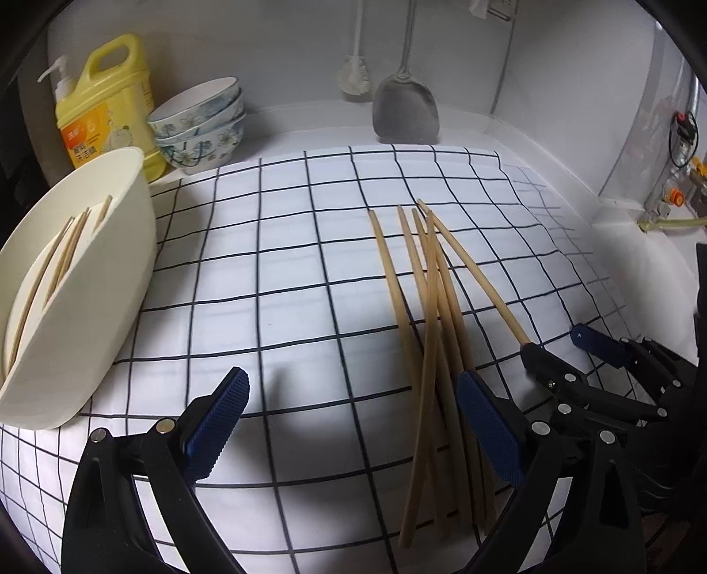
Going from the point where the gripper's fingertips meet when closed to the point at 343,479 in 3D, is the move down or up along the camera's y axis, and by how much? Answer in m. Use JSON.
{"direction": "down", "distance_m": 0.056}

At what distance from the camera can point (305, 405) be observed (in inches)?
5.28

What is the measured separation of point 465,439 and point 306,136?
38.9 cm

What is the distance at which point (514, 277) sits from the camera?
0.194 metres

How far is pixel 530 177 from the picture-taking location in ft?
0.945

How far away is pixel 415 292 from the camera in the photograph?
180mm

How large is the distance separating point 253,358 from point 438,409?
109mm

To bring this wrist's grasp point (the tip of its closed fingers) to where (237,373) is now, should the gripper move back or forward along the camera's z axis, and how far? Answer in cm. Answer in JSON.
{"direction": "back", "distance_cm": 2.9}

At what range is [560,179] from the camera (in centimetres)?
29.7

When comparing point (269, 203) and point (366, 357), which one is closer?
point (366, 357)

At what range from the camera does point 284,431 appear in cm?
12.5

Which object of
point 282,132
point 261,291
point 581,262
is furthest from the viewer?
point 282,132

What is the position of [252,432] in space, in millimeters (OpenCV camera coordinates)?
(-53, 72, 122)

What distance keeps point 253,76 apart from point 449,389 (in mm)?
419

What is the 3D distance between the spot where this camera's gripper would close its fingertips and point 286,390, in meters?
0.041

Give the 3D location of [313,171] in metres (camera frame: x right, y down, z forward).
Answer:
(-0.040, -0.122, 0.247)

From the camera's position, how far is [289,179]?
24.2 cm

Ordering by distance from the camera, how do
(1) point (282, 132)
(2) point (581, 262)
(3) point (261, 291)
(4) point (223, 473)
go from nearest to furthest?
(4) point (223, 473)
(3) point (261, 291)
(2) point (581, 262)
(1) point (282, 132)

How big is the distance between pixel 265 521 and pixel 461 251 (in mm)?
225

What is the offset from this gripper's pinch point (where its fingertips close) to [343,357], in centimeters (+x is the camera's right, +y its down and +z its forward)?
(-0.5, 0.1, 2.1)

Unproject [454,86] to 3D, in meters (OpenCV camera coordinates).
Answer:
(0.172, -0.355, 0.335)

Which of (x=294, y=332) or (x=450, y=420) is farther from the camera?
(x=294, y=332)

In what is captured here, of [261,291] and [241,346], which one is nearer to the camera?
[241,346]

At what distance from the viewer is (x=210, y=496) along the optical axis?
97 mm

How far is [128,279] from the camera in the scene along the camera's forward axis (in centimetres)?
13.0

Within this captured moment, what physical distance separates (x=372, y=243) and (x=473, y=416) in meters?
0.147

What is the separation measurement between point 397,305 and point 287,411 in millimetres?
93
